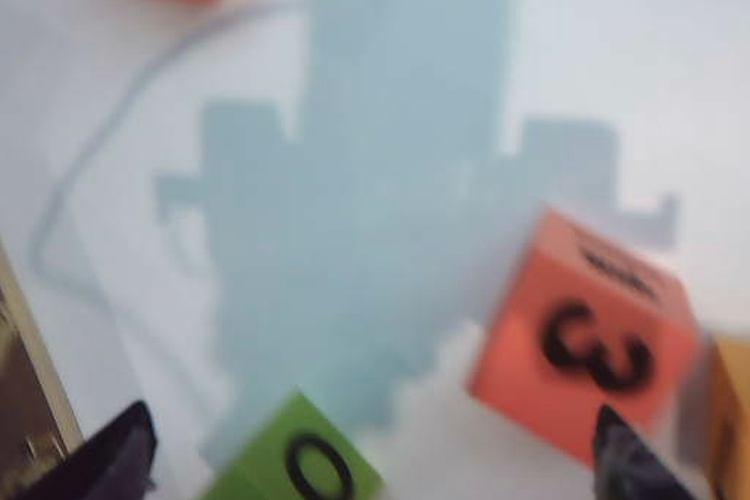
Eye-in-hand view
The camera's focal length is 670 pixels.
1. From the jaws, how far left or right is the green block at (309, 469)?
Left by 38 millimeters
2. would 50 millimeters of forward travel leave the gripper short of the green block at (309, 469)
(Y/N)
Y
